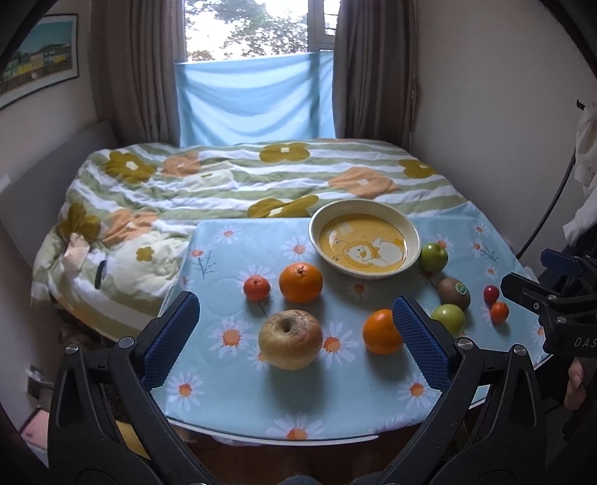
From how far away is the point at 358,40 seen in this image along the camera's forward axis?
1.046 m

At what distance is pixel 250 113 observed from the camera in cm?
143.9

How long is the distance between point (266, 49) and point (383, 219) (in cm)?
146.5

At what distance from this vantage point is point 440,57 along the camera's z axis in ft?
2.798

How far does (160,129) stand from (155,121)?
0.266 ft

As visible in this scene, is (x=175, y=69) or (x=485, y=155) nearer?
(x=485, y=155)

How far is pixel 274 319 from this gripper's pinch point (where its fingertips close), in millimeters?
133

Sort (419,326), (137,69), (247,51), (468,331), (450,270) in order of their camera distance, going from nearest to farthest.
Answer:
(419,326), (468,331), (450,270), (137,69), (247,51)

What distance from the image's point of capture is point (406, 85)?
1.196 meters

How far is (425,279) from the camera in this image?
1.104ft

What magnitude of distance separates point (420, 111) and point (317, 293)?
1.474 meters

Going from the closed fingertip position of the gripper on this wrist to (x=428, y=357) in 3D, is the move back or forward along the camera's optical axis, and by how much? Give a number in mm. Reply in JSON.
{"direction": "back", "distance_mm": 60}

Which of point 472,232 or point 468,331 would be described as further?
point 472,232

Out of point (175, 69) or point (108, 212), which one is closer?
point (108, 212)

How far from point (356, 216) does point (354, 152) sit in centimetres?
83.9

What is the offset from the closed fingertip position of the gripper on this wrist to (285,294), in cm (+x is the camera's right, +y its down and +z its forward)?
(-1.6, 5.5, 17.2)

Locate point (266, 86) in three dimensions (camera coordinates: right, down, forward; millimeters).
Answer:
(-210, -961, 1345)

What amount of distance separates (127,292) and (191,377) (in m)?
0.480

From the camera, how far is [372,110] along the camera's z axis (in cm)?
137.5

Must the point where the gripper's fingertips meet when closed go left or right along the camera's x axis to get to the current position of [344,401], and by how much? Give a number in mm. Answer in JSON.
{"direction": "right", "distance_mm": 54}

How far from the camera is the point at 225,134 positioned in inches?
59.03

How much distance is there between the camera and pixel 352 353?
0.832ft

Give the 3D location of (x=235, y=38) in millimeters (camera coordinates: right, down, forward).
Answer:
(-416, -1279, 1114)

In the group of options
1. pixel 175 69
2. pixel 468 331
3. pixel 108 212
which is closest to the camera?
pixel 468 331

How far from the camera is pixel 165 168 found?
1092 millimetres

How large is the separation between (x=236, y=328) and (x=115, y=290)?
531 millimetres

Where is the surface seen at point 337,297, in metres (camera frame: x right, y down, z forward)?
(0.059, 0.102, 0.322)
